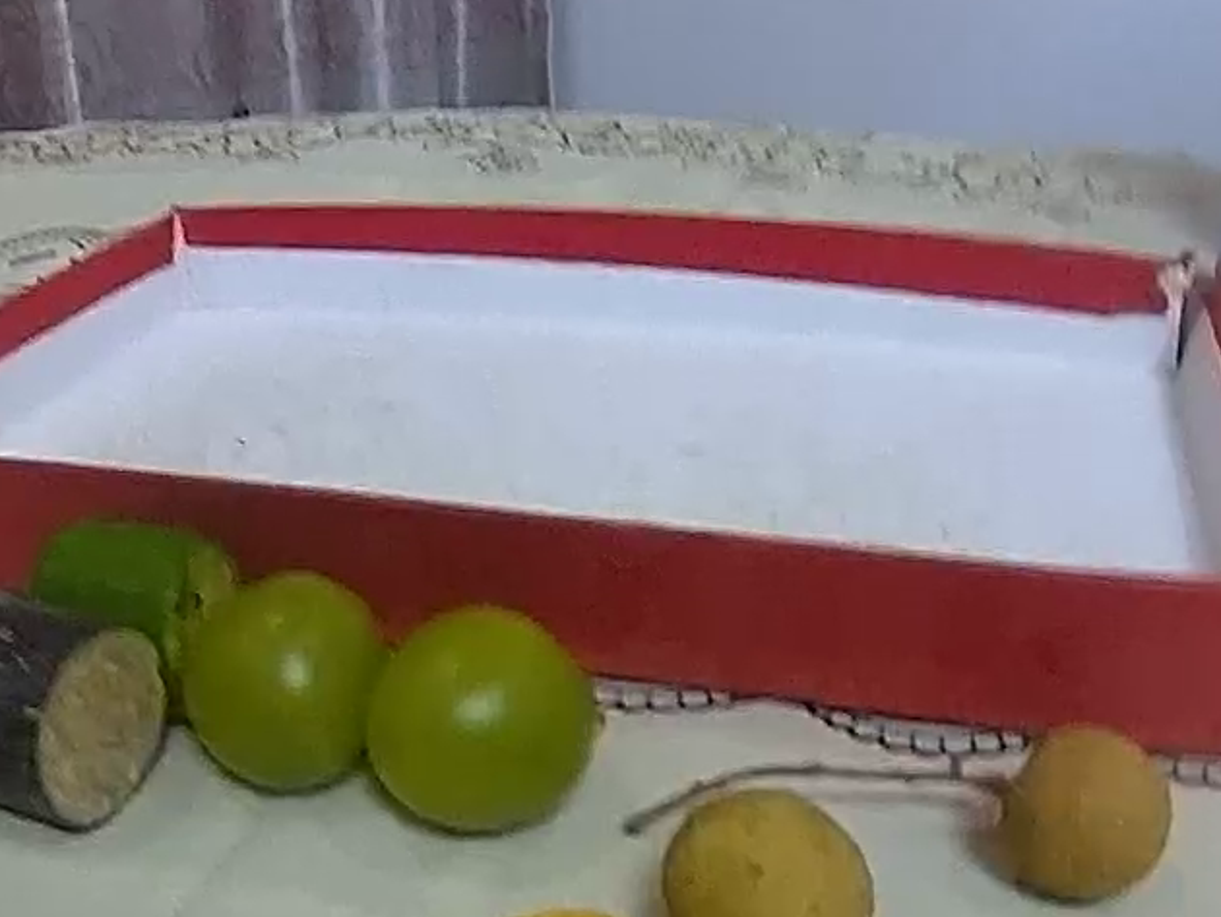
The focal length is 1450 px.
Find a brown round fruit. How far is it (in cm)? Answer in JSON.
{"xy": [1084, 832], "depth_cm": 20.2}
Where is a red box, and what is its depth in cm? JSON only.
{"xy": [836, 464], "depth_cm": 33.7}
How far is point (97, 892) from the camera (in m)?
0.215
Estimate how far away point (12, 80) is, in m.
1.069
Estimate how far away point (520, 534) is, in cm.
24.7
